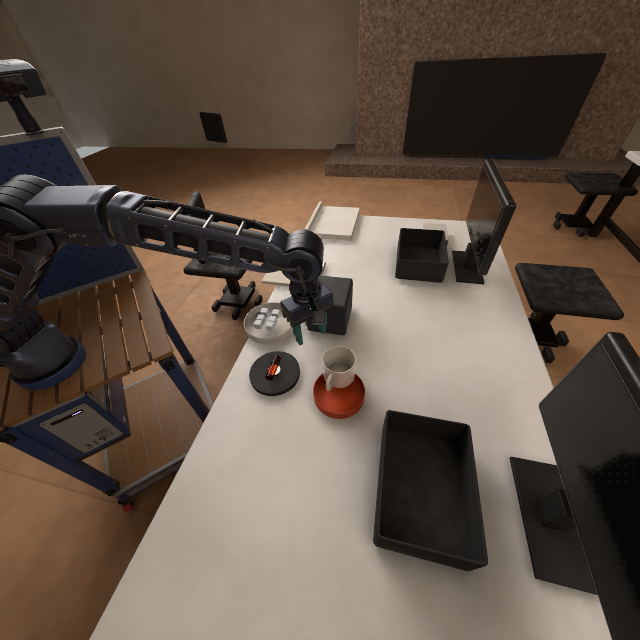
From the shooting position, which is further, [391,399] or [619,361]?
[391,399]

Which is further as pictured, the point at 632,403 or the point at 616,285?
the point at 616,285

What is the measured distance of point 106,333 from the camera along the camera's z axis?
1103 millimetres

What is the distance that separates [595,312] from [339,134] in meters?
5.025

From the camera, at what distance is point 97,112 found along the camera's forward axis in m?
5.899

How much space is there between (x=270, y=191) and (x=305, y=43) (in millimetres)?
2461

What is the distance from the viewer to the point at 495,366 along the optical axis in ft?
3.378

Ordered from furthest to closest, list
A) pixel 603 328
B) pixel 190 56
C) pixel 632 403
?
pixel 190 56
pixel 603 328
pixel 632 403

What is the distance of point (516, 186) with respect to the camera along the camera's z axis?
384.3cm

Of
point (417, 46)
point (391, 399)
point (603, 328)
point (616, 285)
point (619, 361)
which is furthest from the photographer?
point (417, 46)

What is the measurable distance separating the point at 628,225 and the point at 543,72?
6.513ft

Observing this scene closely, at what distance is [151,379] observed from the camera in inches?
69.67

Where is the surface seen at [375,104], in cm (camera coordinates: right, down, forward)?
(75.6, -293.4, 398.2)

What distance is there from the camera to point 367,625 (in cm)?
60.3

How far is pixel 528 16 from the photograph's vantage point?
314.9cm

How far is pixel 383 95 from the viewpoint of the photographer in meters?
3.895

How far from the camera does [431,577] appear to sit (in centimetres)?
65.0

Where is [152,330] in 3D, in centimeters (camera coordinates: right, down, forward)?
(-63.1, 4.0, 110.2)

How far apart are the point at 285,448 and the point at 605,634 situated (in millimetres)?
765

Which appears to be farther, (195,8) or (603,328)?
(195,8)

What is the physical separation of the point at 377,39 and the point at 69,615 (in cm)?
542.1

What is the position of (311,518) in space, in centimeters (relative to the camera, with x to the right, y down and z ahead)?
(-2.1, 50.2, 73.9)

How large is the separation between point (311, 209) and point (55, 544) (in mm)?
3534
